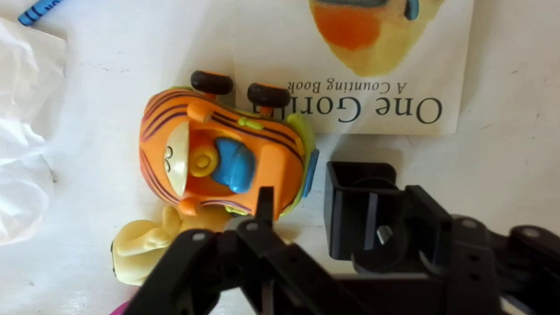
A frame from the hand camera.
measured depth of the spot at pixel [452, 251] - 10 centimetres.
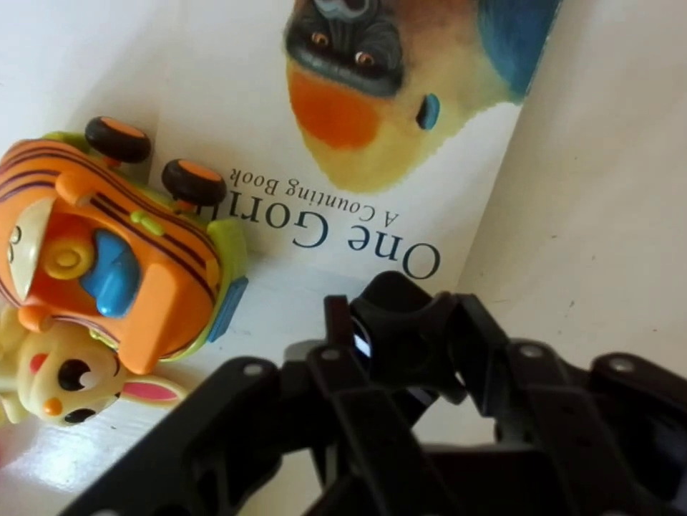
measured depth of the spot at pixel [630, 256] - 26 centimetres.
